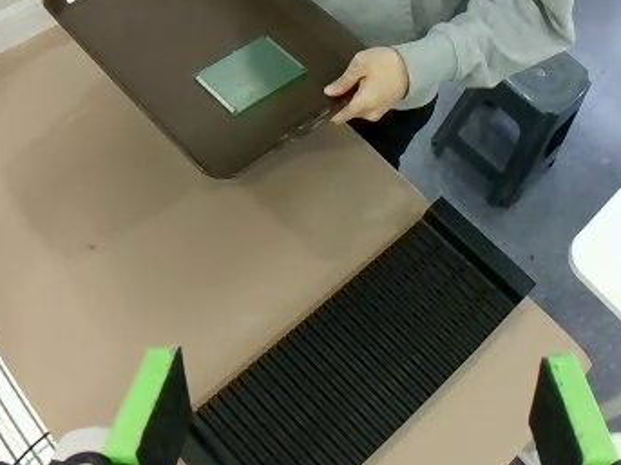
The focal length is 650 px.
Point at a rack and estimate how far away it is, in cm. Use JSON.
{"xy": [361, 375], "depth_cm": 77.2}
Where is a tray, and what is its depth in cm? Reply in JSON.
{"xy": [162, 6], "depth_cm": 83.2}
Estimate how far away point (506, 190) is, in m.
1.91
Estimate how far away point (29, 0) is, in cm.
90.7
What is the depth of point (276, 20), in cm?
85.4
